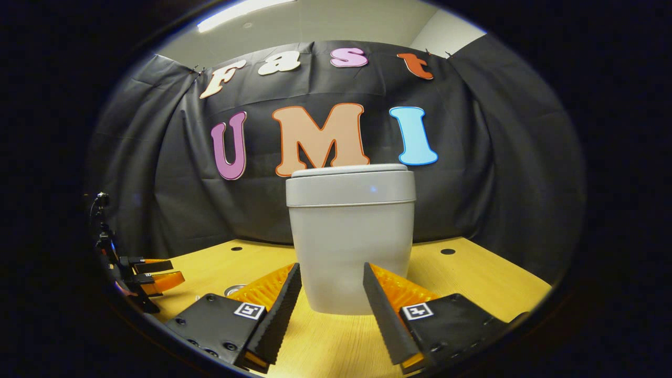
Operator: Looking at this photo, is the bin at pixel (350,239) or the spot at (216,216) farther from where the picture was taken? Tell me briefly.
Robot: The spot at (216,216).
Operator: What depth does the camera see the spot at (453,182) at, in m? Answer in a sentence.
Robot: Its depth is about 0.552 m.
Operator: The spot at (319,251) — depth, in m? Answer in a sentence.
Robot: The spot at (319,251) sits about 0.234 m away.
